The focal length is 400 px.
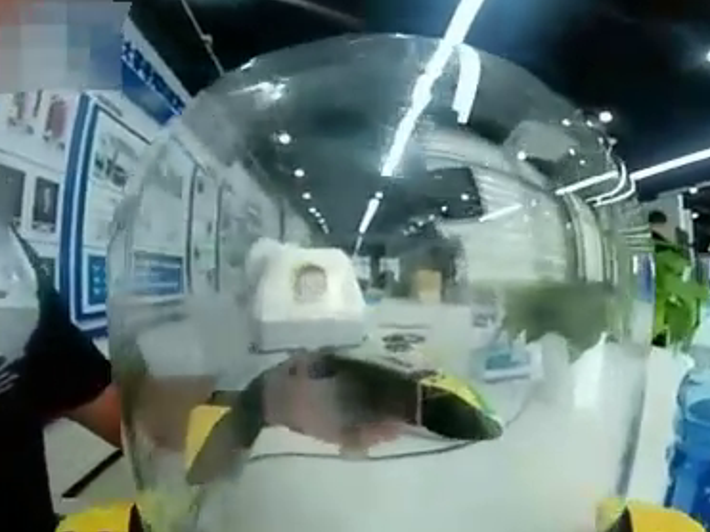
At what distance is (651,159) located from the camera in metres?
3.515

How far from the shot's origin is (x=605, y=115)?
312.3cm

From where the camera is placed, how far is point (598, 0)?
1.872 metres

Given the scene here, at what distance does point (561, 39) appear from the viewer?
2381 mm

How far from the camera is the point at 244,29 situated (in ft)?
8.818

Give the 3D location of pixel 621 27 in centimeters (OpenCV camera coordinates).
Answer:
(179.1, -174.5, 201.9)

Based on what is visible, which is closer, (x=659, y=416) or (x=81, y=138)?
(x=659, y=416)

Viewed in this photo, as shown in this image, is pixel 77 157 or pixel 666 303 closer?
pixel 666 303

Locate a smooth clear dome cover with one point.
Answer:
(385, 358)

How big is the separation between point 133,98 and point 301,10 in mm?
1310

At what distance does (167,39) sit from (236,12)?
1.741ft

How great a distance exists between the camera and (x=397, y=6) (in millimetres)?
2369

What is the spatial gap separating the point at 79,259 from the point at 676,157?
518.7cm

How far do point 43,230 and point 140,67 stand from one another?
4.353 feet

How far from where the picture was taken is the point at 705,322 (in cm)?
14.8

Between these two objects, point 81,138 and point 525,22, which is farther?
point 525,22

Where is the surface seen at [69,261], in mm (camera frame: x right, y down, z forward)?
(-1334, -61, 1556)

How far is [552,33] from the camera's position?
7.736ft
